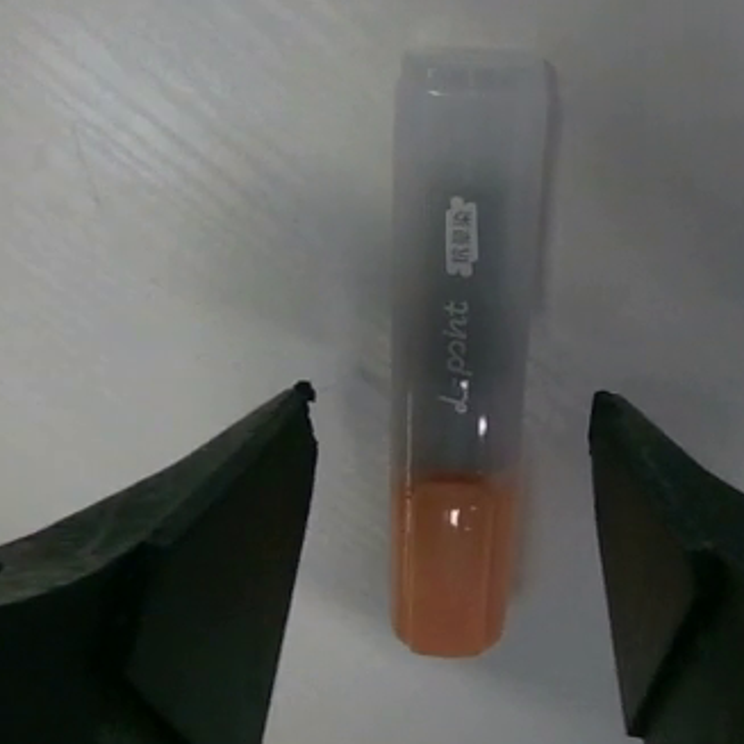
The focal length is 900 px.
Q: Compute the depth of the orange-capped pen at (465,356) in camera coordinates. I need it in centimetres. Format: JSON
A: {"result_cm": 15.4}
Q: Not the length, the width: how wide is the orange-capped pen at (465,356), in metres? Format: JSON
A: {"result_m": 0.024}
